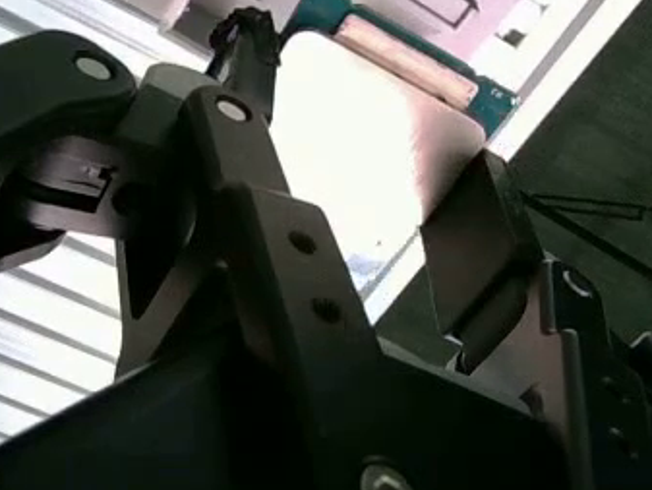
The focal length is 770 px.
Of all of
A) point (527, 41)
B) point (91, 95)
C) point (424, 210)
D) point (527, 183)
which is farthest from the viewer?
point (527, 183)

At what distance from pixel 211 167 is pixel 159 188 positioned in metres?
0.015

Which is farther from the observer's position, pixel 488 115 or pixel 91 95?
pixel 488 115

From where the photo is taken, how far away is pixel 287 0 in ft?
1.182

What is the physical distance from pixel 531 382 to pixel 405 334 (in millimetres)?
1562

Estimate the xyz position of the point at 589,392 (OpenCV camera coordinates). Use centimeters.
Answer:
(3.2, 1.7, 9.5)

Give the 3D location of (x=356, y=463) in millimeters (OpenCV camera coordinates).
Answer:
(3, 19, 68)

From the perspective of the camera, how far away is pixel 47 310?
0.495m

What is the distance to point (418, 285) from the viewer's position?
157.1 cm

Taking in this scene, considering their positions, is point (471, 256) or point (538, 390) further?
point (471, 256)

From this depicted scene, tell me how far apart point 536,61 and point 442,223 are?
0.848 ft

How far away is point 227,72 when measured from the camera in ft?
0.427

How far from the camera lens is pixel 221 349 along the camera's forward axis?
0.082 metres

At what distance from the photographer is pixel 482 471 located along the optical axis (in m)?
0.083

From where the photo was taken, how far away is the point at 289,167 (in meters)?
0.151

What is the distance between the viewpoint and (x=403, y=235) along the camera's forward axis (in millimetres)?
163

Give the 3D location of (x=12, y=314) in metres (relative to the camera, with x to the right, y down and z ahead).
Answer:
(-0.203, 0.045, 0.498)

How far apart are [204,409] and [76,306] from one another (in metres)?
0.443

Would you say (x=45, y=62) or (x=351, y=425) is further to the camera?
(x=45, y=62)

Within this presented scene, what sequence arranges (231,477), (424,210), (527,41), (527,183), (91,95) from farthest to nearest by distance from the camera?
(527,183)
(527,41)
(424,210)
(91,95)
(231,477)

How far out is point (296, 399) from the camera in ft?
0.234

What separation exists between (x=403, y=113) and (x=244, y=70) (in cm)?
3.3
